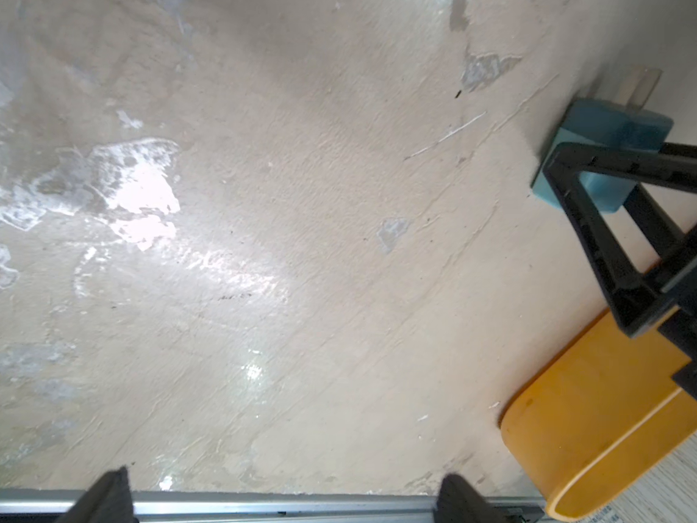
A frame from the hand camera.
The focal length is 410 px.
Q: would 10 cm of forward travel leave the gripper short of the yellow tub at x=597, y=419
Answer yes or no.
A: yes
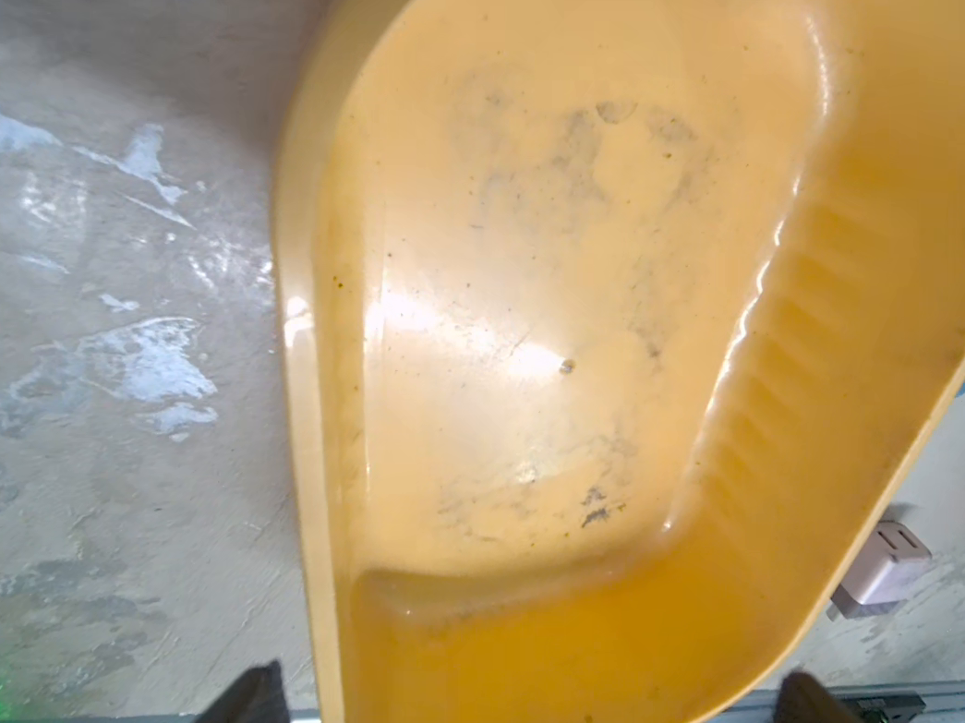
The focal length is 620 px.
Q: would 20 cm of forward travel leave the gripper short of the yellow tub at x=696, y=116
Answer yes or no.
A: no
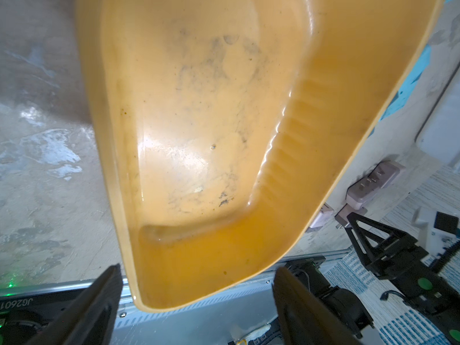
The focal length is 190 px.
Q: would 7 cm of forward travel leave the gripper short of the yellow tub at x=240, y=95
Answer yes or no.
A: yes
